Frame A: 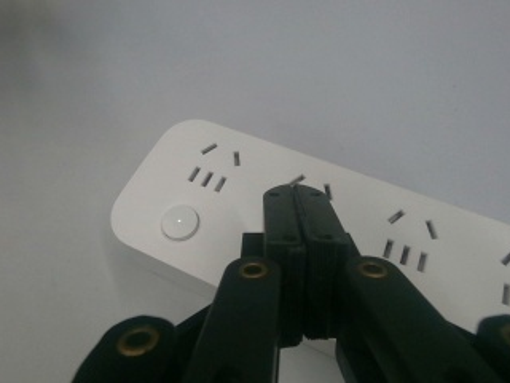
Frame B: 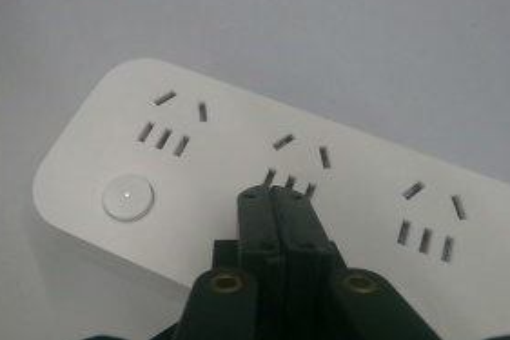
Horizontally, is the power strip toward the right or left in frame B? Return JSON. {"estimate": "right"}
